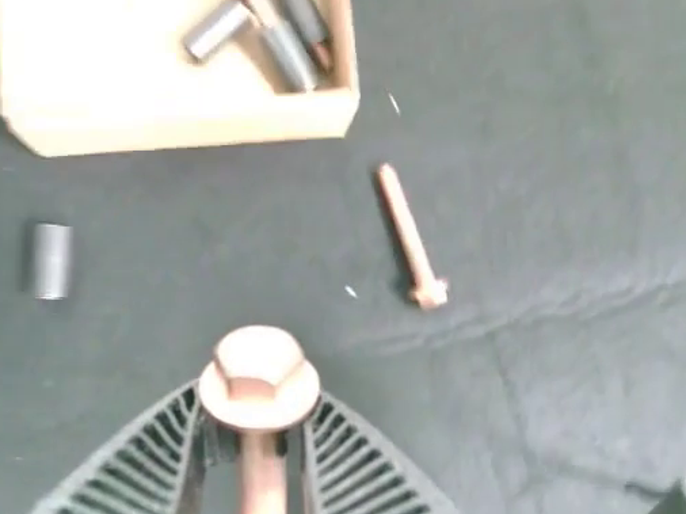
Let me know the length of the loose sleeve. Tell me briefly. Roughly 0.034 m.
What's the distance to the loose sleeve from the camera position? Tell me briefly. The camera is 0.281 m from the loose sleeve.
Please give distance of the bolt at (x=262, y=463) from the loose sleeve at (x=50, y=259). Tell me briefly. I'd say 0.202 m.
